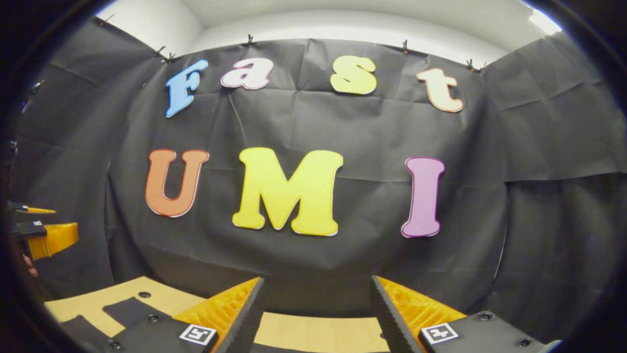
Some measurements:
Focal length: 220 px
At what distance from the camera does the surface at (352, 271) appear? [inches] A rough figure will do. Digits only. 25
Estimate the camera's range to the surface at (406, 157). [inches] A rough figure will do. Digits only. 28
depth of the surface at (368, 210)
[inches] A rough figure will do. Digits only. 26
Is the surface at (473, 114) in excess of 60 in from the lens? No.
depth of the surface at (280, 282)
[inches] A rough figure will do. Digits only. 25
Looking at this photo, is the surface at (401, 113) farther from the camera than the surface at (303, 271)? Yes.
